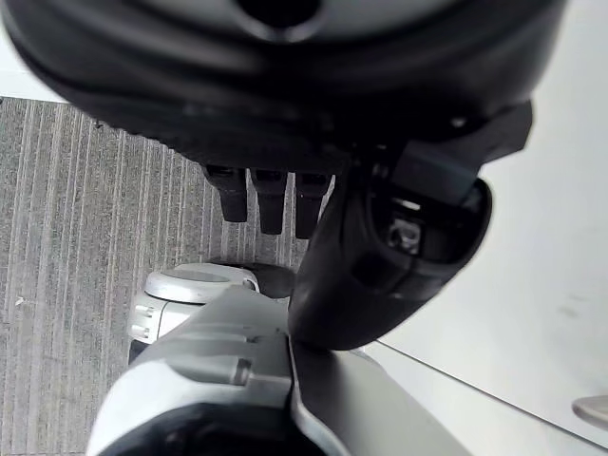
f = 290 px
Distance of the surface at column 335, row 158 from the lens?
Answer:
6.2 cm
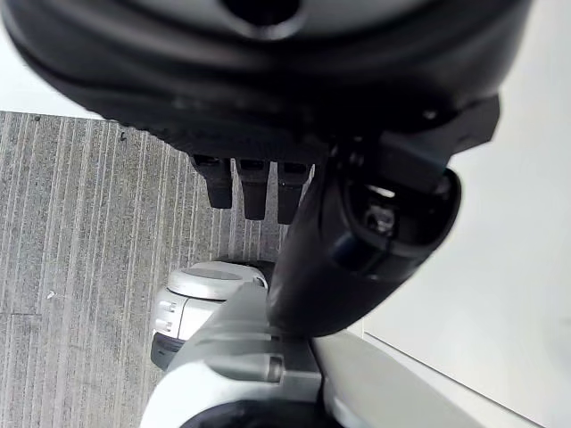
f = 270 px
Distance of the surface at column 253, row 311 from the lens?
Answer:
8.9 cm
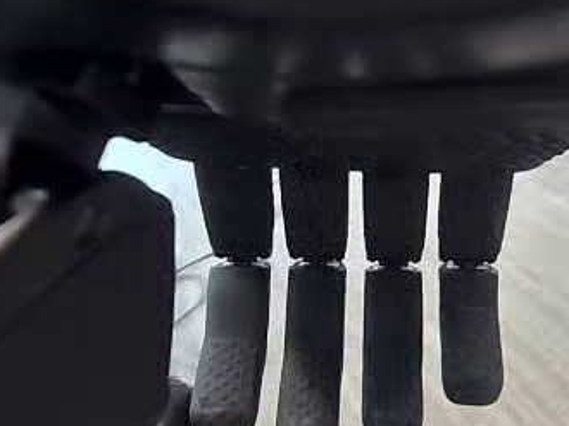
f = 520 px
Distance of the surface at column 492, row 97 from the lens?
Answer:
5.9 cm
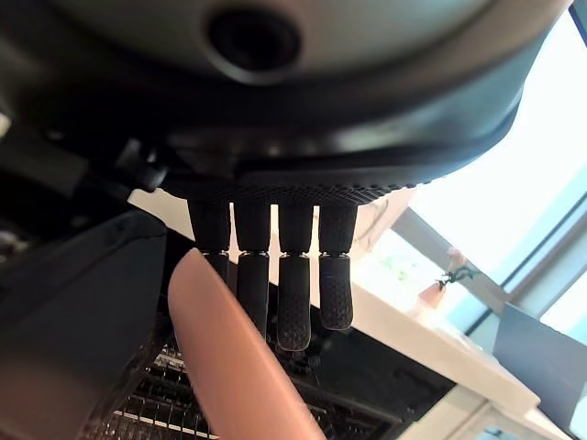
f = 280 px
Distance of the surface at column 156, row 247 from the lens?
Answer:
6.7 cm
